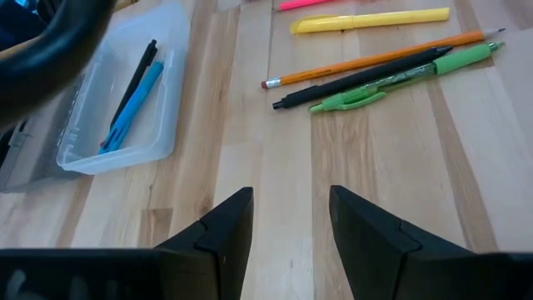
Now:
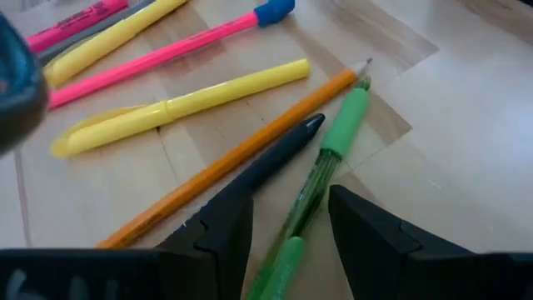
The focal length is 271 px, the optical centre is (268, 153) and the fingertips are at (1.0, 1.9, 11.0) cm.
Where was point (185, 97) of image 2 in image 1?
[364, 16]
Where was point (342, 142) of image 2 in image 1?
[448, 66]
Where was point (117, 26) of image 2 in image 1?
out of view
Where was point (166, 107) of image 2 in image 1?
[352, 19]
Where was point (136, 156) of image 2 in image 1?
[327, 42]
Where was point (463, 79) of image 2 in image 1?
out of view
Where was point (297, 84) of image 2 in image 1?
[437, 24]
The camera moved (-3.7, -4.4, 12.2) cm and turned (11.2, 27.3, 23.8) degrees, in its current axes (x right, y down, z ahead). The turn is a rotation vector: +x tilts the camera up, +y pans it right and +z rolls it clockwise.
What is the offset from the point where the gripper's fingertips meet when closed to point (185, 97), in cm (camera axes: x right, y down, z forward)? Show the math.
In image 1: (364, 16)
Lens distortion: small, but the parallax is too slight for a reliable depth
Depth by eye ≈ 13.9 cm
Right of the camera = (x - centre x) · depth / focal length = (185 - 268) · 13.9 / 271 = -4.3 cm
Down from the camera = (y - centre y) · depth / focal length = (97 - 153) · 13.9 / 271 = -2.9 cm
Offset = (right, down, depth) - fingertips = (-4.3, -2.9, 13.9) - (1.0, 1.9, 11.0) = (-5.3, -4.8, 2.9) cm
Between the fingers? no
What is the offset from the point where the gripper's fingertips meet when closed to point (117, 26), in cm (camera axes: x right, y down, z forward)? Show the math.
In image 1: out of view, so can't triangulate
Depth by eye ≈ 17.3 cm
Right of the camera ≈ -9.8 cm
Down from the camera ≈ -8.2 cm
Offset = (right, down, depth) - fingertips = (-9.8, -8.2, 17.3) - (1.0, 1.9, 11.0) = (-10.8, -10.1, 6.3) cm
Between the fingers? no
